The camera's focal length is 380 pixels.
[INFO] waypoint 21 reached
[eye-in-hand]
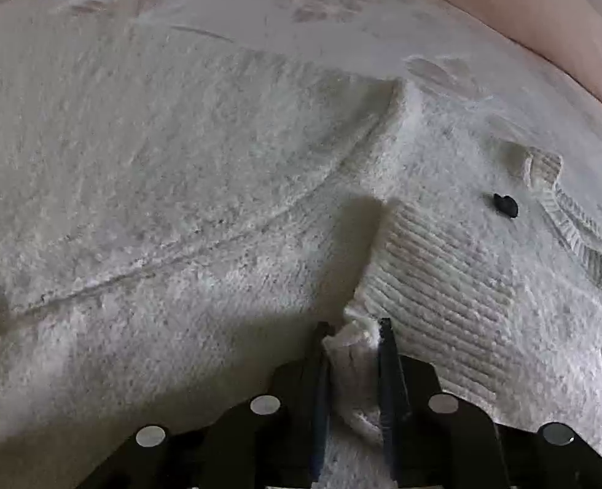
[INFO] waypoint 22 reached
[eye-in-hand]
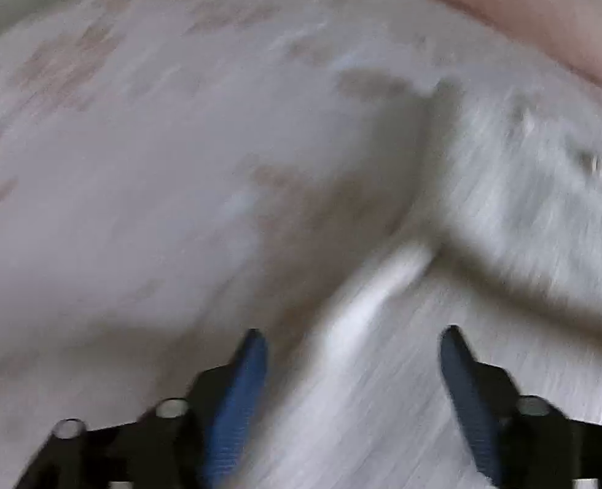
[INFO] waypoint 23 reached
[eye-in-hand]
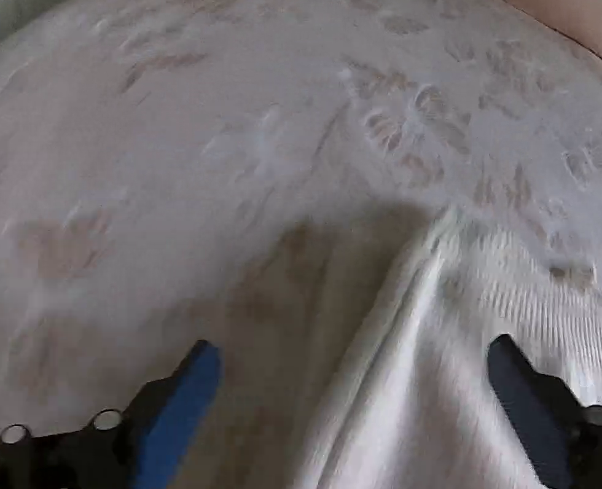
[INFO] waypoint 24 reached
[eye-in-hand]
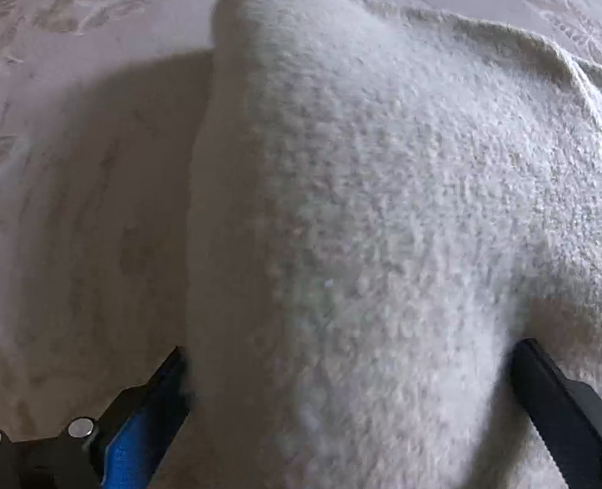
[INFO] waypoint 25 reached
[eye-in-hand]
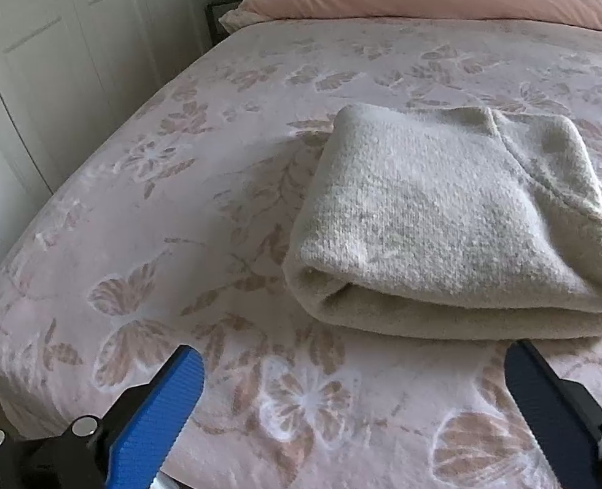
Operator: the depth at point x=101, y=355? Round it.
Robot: 28 cm.
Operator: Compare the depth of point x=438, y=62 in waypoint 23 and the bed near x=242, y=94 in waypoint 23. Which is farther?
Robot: Point x=438, y=62 in waypoint 23.
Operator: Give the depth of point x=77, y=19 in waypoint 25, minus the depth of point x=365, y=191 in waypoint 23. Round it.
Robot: 69 cm.
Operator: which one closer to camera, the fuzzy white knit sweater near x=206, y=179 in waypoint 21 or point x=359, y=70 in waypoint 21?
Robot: The fuzzy white knit sweater near x=206, y=179 in waypoint 21.
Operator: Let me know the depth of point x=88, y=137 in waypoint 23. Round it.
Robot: 23 cm.
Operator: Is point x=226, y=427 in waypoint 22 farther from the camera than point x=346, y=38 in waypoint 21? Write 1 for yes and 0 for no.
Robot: 0
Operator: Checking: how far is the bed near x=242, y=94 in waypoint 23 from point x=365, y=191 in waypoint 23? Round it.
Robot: 13 cm.
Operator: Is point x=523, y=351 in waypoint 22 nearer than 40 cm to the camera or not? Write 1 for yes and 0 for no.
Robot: 1
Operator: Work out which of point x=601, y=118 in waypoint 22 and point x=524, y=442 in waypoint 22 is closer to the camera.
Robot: Point x=524, y=442 in waypoint 22.
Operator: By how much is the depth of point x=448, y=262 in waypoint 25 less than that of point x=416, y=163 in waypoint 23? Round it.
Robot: 9 cm.
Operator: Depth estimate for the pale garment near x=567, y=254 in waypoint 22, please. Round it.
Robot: 19 cm.
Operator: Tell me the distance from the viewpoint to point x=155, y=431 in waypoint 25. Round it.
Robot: 8 cm.
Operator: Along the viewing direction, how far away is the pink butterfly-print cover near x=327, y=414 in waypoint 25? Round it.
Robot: 22 cm.
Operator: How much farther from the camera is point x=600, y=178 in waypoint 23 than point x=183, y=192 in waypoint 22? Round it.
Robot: 19 cm.
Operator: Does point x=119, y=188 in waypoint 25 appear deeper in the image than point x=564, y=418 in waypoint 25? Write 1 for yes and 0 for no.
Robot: 1
